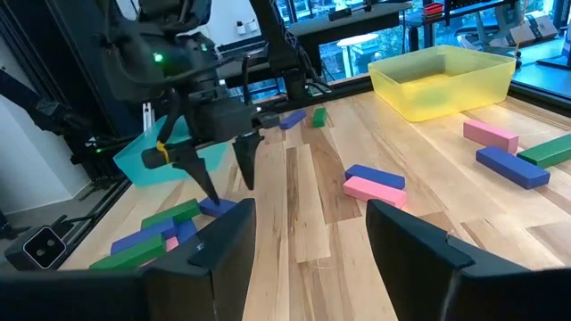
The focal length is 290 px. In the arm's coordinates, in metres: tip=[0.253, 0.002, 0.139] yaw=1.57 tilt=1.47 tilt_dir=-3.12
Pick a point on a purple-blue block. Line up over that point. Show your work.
Purple-blue block: pixel (165, 228)
Spot straight below the gripper: below the picture
Gap right in the picture: about -0.198 m
Gap up in the picture: about 0.188 m
Picture right, in the arm's axes = (cos(yaw), sin(yaw)) = (cos(1.57), sin(1.57)) = (0.001, 1.000)
Picture up, in the arm's axes = (-sin(yaw), cos(yaw)) = (-1.000, 0.001)
Move = gap right * picture right + gap up * picture up = -0.198 * (0.001, 1.000) + 0.188 * (-1.000, 0.001) = (-0.188, -0.198) m
Target = tip + move = (0.253, 0.002) + (-0.188, -0.198) = (0.065, -0.196) m
Length of the move = sqrt((-0.188)^2 + (-0.198)^2) = 0.273 m
Lined up before moving (within 0.02 m)? 0.273 >= 0.02, so no
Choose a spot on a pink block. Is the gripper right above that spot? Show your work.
Pink block: pixel (361, 188)
Spot straight below the gripper: below the picture
Gap right in the picture: about 0.044 m
Gap up in the picture: about 0.210 m
Picture right, in the arm's axes = (cos(yaw), sin(yaw)) = (cos(1.57), sin(1.57)) = (0.001, 1.000)
Picture up, in the arm's axes = (-sin(yaw), cos(yaw)) = (-1.000, 0.001)
Move = gap right * picture right + gap up * picture up = 0.044 * (0.001, 1.000) + 0.210 * (-1.000, 0.001) = (-0.210, 0.044) m
Target = tip + move = (0.253, 0.002) + (-0.210, 0.044) = (0.043, 0.046) m
Length of the move = sqrt((-0.210)^2 + 0.044^2) = 0.215 m
Lined up (within 0.02 m)? 0.215 >= 0.02, so no
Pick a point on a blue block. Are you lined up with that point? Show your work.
Blue block: pixel (528, 175)
Spot straight below the gripper: below the picture
Gap right in the picture: about 0.213 m
Gap up in the picture: about 0.174 m
Picture right, in the arm's axes = (cos(yaw), sin(yaw)) = (cos(1.57), sin(1.57)) = (0.001, 1.000)
Picture up, in the arm's axes = (-sin(yaw), cos(yaw)) = (-1.000, 0.001)
Move = gap right * picture right + gap up * picture up = 0.213 * (0.001, 1.000) + 0.174 * (-1.000, 0.001) = (-0.174, 0.213) m
Target = tip + move = (0.253, 0.002) + (-0.174, 0.213) = (0.079, 0.215) m
Length of the move = sqrt((-0.174)^2 + 0.213^2) = 0.275 m
Lined up (within 0.02 m)? 0.275 >= 0.02, so no
